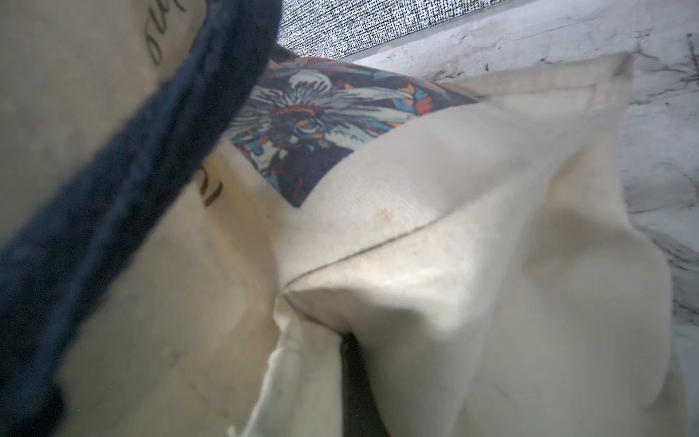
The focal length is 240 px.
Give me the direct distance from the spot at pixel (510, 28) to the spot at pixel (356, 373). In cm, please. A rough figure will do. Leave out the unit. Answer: 30
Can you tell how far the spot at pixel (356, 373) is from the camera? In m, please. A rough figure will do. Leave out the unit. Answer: 0.07
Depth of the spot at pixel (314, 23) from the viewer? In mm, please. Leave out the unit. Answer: 368
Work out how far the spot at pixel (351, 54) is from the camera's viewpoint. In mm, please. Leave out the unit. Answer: 372
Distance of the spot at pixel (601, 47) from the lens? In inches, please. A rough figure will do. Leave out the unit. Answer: 7
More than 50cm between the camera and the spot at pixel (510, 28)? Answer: no
